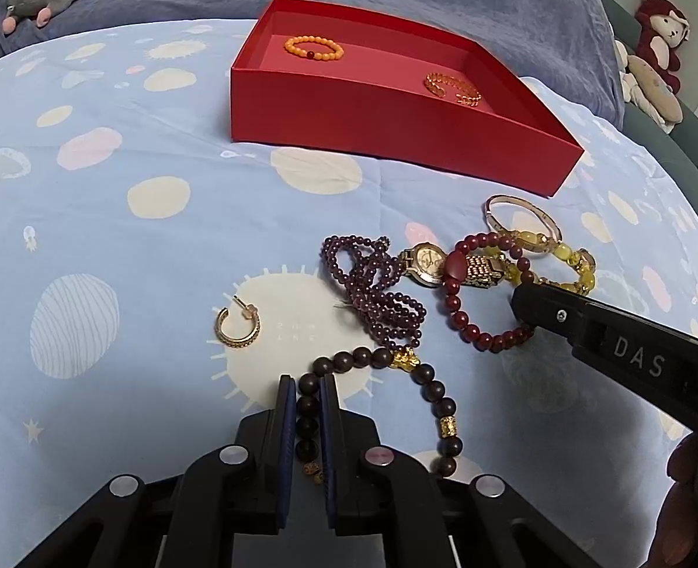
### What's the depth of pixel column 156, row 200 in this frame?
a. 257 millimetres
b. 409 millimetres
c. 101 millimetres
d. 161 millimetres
d

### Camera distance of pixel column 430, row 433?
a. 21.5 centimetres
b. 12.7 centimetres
b

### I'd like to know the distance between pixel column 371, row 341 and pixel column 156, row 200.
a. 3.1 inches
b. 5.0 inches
b

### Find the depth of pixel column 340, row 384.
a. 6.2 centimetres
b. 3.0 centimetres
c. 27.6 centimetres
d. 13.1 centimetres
d

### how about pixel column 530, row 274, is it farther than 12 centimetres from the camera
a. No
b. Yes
b

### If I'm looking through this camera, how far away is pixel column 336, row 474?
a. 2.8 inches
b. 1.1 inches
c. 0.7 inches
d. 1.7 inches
a

